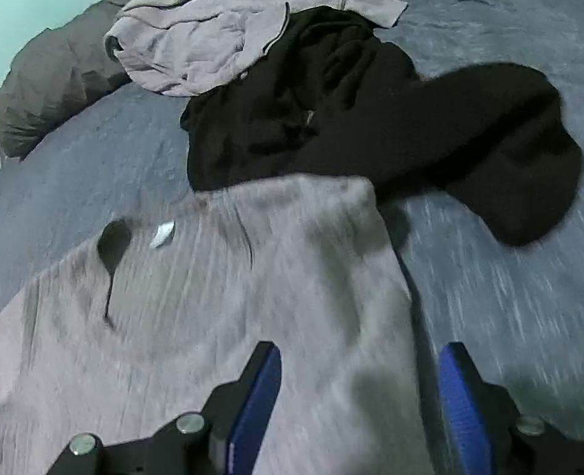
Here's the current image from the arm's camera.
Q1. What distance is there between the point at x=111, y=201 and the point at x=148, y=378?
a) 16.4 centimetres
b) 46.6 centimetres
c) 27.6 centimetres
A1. c

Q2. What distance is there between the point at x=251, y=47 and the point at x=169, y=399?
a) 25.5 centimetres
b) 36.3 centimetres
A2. b

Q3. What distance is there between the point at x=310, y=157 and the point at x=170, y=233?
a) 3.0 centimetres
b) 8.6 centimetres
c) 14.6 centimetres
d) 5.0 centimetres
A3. c

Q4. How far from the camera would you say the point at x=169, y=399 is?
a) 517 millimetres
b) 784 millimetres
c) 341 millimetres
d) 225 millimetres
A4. d

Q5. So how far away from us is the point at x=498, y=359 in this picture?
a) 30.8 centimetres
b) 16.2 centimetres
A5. b

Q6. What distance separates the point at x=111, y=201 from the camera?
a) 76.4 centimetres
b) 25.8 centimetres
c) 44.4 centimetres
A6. c

